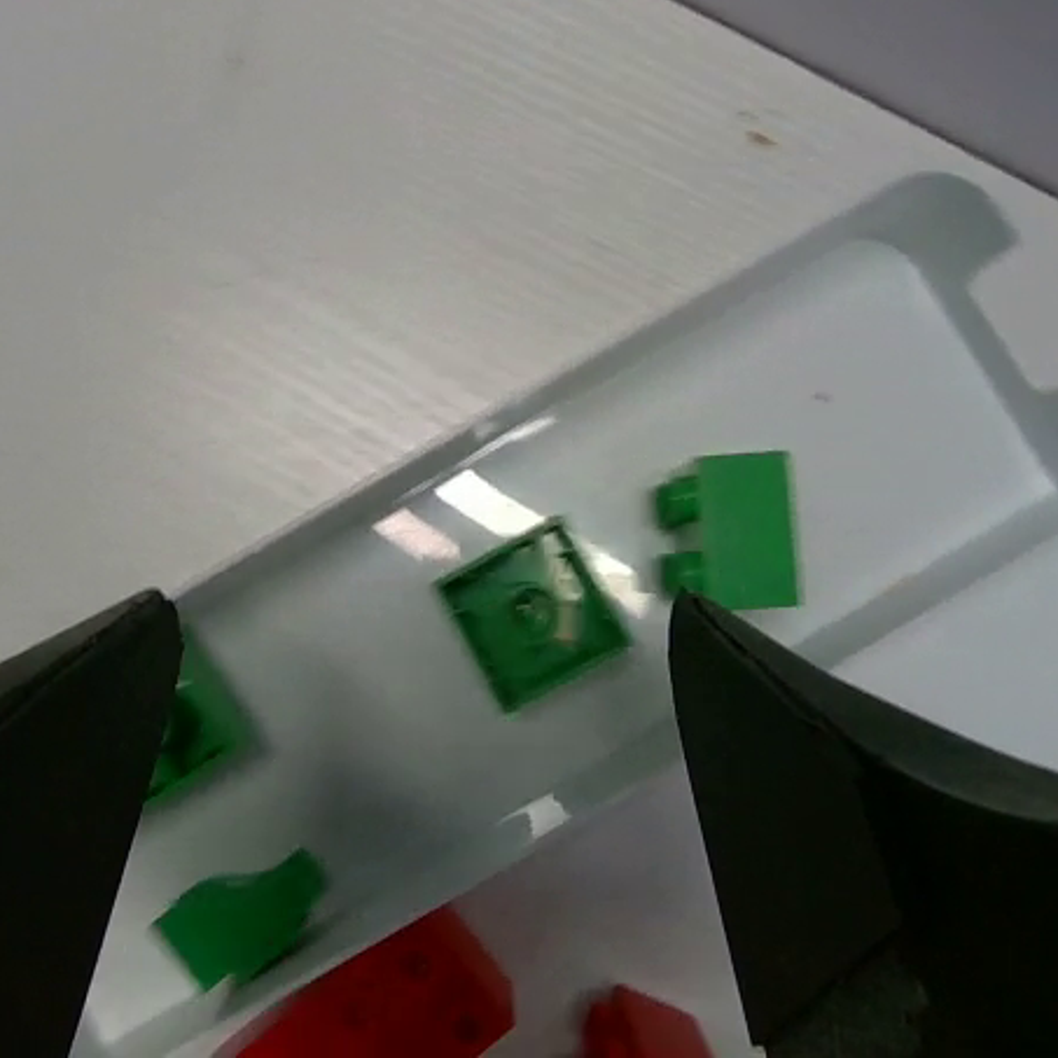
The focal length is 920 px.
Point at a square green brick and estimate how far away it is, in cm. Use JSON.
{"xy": [531, 608], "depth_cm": 19.6}
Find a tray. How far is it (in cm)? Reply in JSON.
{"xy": [998, 533], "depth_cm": 21.4}
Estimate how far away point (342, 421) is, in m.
0.223
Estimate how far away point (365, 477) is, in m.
0.222
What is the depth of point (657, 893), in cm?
21.1
